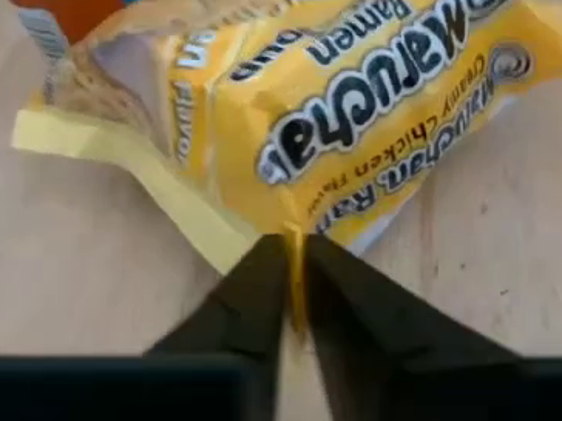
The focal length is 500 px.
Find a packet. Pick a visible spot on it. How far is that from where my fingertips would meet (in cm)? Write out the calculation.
Where the fingertips would meet: pixel (291, 252), depth: about 10.9 cm
Packet: pixel (294, 105), depth: about 10.9 cm
Forward = object depth - fingertip depth = 10.9 - 10.9 = 0.0 cm
Right of the fingertips: about 0.1 cm
Down from the fingertips: about -3.2 cm
Total distance = sqrt(forward^2 + right^2 + down^2) = sqrt(0.0^2 + 0.1^2 + (-3.2)^2) = 3.2 cm
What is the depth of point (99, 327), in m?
0.150
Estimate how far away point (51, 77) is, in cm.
15.1
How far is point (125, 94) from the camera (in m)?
0.132
